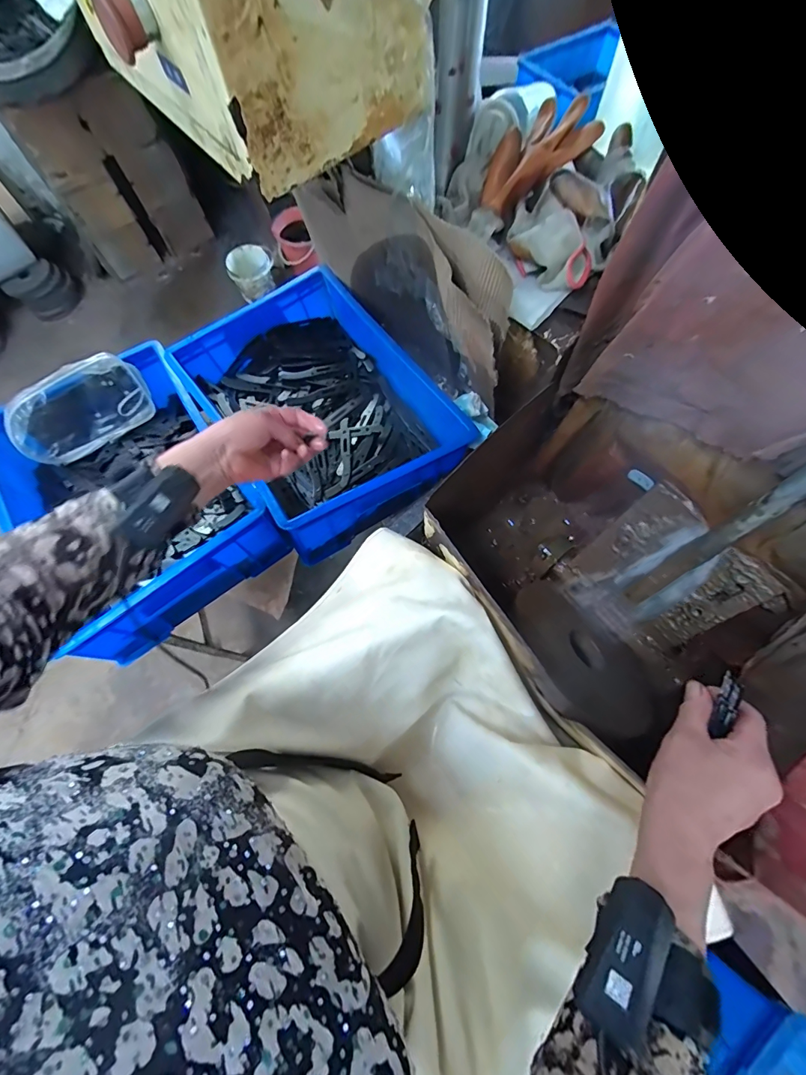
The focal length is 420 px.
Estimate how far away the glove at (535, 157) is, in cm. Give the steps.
Edge pixels: (478, 205), (588, 103)
Actual size: about 17.0 cm
Apparent size = sqrt((588 - 478)^2 + (205 - 103)^2) = 150 px
Distance from the camera = focal length * actual size / apparent size = 420 * 17.0 / 150 = 47.6 cm
